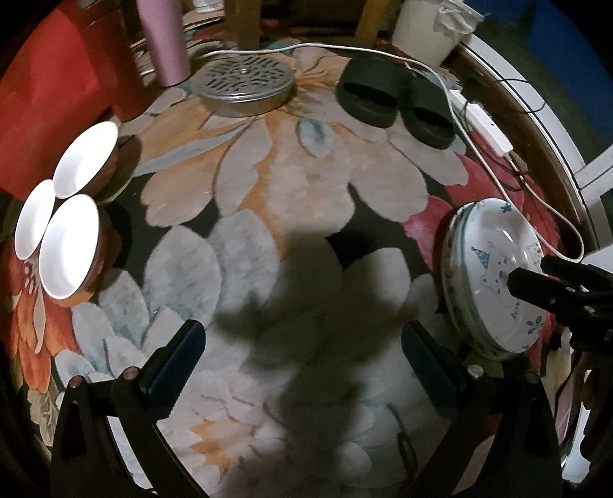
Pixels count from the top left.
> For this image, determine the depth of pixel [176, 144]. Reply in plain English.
The z-distance from the camera to pixel [176, 144] is 24 cm.
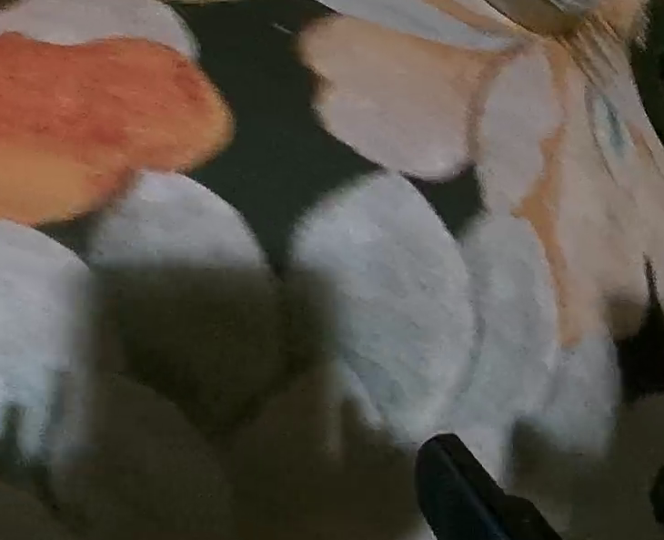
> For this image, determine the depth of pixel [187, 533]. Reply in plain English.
The z-distance from the camera to pixel [187, 533] is 15 cm.
